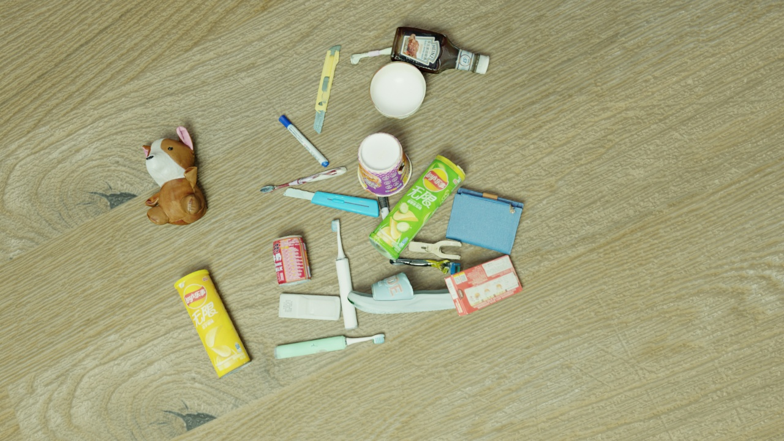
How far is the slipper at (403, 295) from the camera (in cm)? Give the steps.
Edge pixels: (347, 300), (449, 292)
Real size across the view ≈ 19.4 cm
Apparent size = √((449 - 347)² + (300 - 292)²) = 102 px
Focal length ≈ 560 px
Depth = focal length · real size / apparent size = 560 · 19.4 / 102 = 106.5 cm
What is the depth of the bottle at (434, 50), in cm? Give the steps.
Edge pixels: (393, 43), (488, 65)
Real size across the view ≈ 19.7 cm
Apparent size = √((488 - 393)² + (65 - 43)²) = 98 px
Depth = focal length · real size / apparent size = 560 · 19.7 / 98 = 112.6 cm
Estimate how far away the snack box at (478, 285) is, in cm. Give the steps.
Edge pixels: (451, 298), (515, 271)
Real size across the view ≈ 12.9 cm
Apparent size = √((515 - 451)² + (298 - 271)²) = 69 px
Depth = focal length · real size / apparent size = 560 · 12.9 / 69 = 104.7 cm
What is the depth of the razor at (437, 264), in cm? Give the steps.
Edge pixels: (391, 259), (460, 271)
Real size across the view ≈ 13.9 cm
Apparent size = √((460 - 391)² + (271 - 259)²) = 70 px
Depth = focal length · real size / apparent size = 560 · 13.9 / 70 = 111.2 cm
